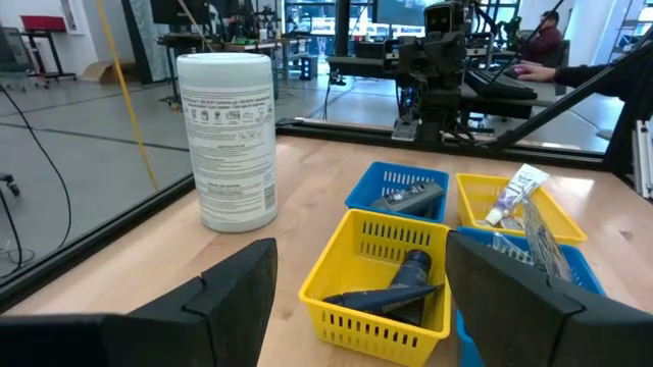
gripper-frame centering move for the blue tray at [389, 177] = right: 8.0 cm, then down: 10.5 cm
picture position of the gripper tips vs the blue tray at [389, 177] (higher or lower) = lower
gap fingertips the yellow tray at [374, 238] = 27.0 cm
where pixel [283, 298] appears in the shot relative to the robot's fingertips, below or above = below
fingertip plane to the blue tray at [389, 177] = 38.6 cm
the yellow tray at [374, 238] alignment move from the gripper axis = right: 4.1 cm, then down: 12.7 cm
